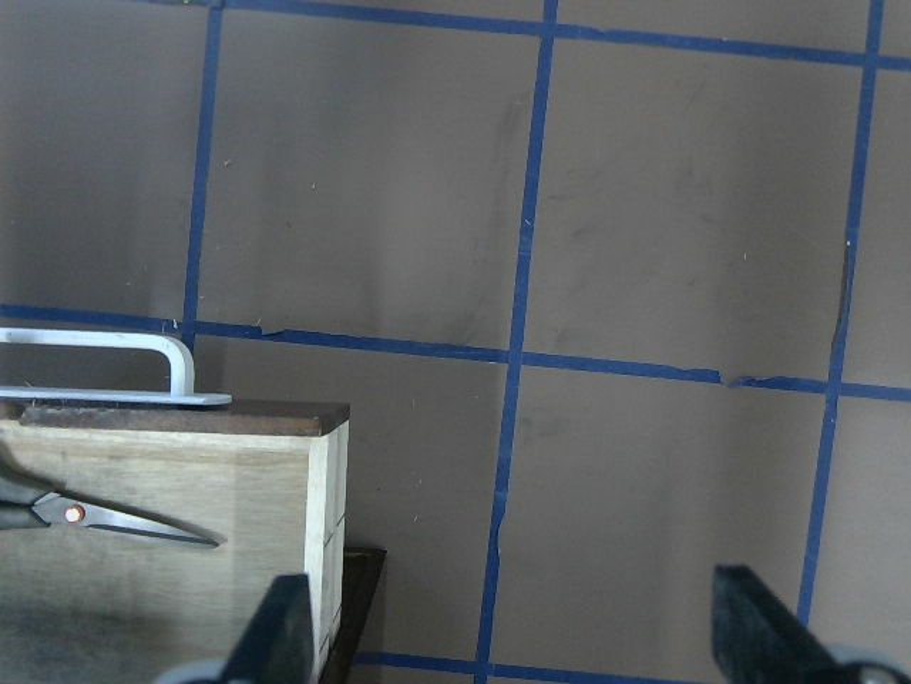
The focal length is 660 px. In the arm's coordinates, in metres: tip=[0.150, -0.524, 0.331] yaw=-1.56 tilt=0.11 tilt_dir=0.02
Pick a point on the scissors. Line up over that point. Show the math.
Scissors: at (30, 502)
Where the gripper would land: (480, 426)
Error right in the picture ≈ -0.258 m
Error up in the picture ≈ -0.025 m
Picture right, in the arm's axes = (cos(yaw), sin(yaw)) = (cos(-1.56), sin(-1.56)) = (0.011, -1.000)
Picture up, in the arm's axes = (-sin(yaw), cos(yaw)) = (1.000, 0.011)
Move = error right * picture right + error up * picture up = -0.258 * (0.011, -1.000) + (-0.025) * (1.000, 0.011) = (-0.028, 0.258) m
Target = tip + move = (0.150, -0.524) + (-0.028, 0.258) = (0.122, -0.266) m
Distance to move = sqrt((-0.028)^2 + 0.258^2) = 0.260 m
Lined up before moving (within 0.02 m)? 0.260 >= 0.02, so no
